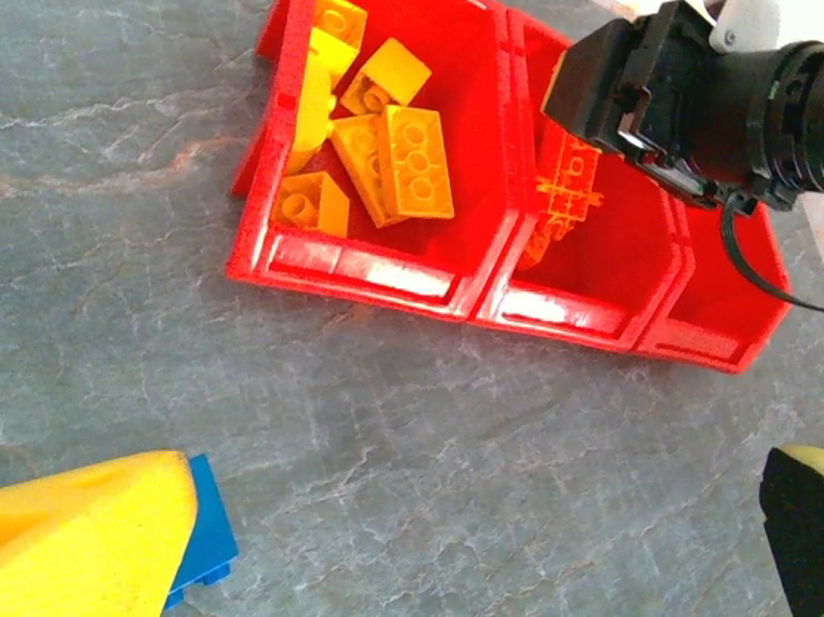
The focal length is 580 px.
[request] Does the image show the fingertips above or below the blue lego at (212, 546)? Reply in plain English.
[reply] In the image, the fingertips are above the blue lego at (212, 546).
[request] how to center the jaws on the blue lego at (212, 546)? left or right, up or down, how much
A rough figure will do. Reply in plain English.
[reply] Getting the TCP in line with the blue lego at (212, 546) takes 9 centimetres left and 10 centimetres down.
